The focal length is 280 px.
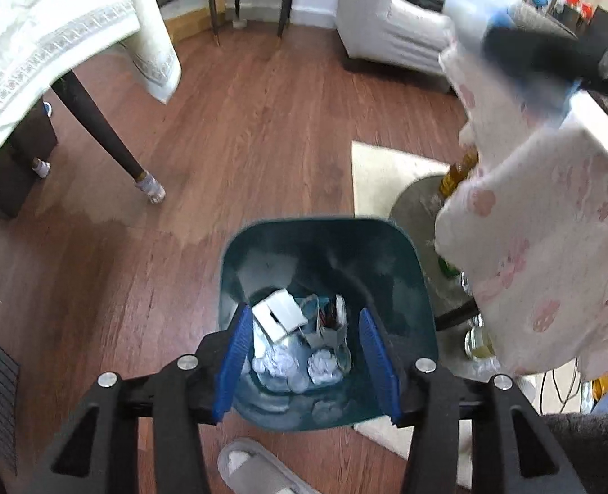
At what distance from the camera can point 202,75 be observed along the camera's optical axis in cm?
87.8

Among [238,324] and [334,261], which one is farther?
[334,261]

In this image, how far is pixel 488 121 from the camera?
21.0 centimetres

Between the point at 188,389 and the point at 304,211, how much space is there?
1.960 feet

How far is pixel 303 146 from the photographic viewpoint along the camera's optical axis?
746 mm

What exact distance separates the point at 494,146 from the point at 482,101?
49 mm

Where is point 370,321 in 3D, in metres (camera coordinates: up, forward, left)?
(-0.029, 0.104, -0.026)

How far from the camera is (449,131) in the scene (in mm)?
899

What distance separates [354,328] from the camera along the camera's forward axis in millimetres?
499

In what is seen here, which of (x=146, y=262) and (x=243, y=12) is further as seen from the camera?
(x=243, y=12)

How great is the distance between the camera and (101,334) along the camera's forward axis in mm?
459

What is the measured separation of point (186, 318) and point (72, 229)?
422 mm

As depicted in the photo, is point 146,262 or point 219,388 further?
point 146,262

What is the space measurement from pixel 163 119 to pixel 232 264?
0.719m

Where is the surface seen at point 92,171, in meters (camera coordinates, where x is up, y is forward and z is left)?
(0.221, 0.629, 0.637)

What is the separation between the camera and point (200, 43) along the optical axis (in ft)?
3.361

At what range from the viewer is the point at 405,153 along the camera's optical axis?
793 millimetres

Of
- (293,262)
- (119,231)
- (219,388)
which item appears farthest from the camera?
(119,231)

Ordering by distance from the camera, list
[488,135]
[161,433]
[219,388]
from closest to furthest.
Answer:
[161,433]
[219,388]
[488,135]

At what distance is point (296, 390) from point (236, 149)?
2.010ft

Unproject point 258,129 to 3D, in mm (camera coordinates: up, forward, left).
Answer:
(347, 758, 136)

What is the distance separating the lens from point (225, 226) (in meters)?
0.608

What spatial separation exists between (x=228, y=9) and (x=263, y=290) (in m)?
1.582
